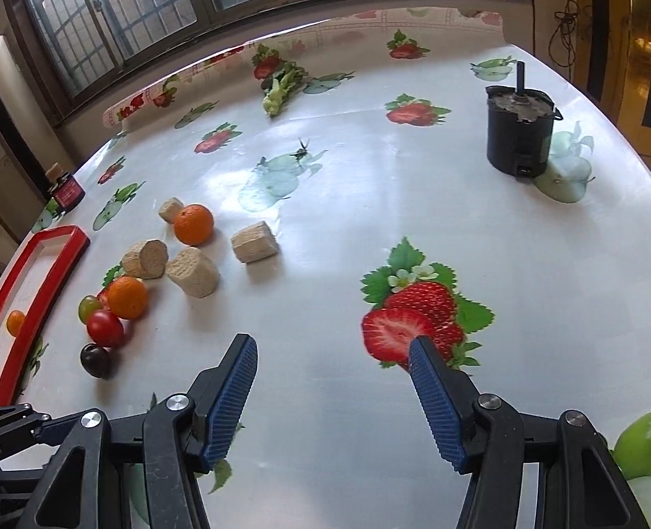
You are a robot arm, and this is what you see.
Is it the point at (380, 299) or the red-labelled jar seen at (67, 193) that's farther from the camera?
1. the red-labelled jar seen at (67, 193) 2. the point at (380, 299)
1. the red-labelled jar seen at (67, 193)
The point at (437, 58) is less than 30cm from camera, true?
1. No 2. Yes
1. No
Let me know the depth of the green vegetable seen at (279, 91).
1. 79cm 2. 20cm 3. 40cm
3. 40cm
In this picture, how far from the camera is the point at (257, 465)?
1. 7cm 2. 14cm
2. 14cm
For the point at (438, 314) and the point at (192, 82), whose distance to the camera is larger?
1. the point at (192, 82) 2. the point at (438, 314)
1. the point at (192, 82)
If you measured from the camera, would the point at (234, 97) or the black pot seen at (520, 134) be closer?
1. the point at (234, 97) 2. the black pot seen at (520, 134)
2. the black pot seen at (520, 134)
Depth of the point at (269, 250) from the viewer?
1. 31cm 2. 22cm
2. 22cm
